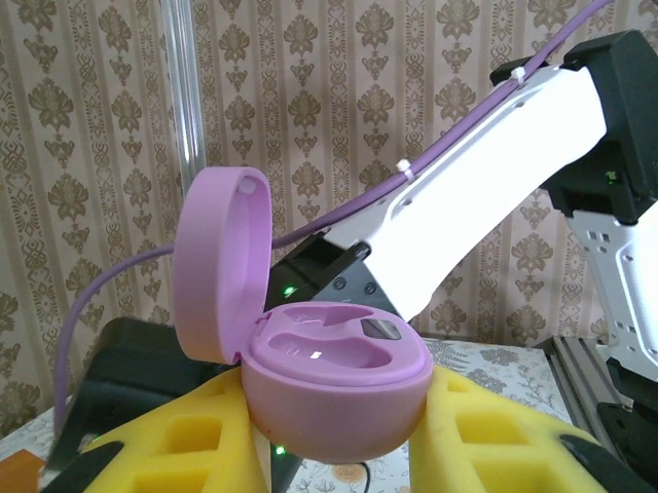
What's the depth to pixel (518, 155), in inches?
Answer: 9.3 inches
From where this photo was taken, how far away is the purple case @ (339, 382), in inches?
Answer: 2.6 inches
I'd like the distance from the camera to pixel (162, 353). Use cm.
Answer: 17.9 centimetres
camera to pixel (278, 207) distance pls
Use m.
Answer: 0.845 metres
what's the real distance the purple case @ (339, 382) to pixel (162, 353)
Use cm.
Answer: 13.9 centimetres
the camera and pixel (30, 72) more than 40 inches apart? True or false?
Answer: False
